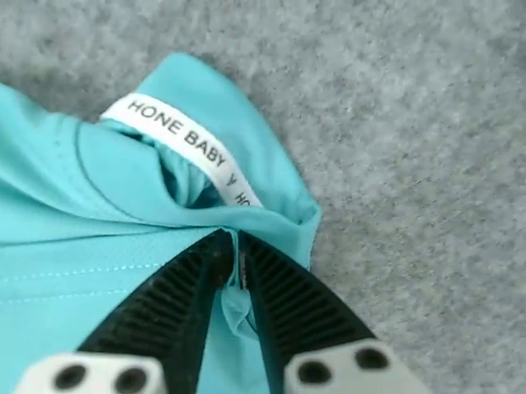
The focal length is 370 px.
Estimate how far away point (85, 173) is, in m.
0.113
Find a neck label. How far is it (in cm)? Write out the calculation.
Pixel: (186, 144)
Endpoints: (119, 99), (254, 193)
Apparent span = √((254 - 119)² + (193 - 99)²) = 165 px
Physical span ≈ 4.9 cm
Distance = focal length × physical span / apparent span = 370 × 4.9 / 165 = 11.0 cm
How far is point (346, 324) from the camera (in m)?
0.088
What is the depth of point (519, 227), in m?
0.143
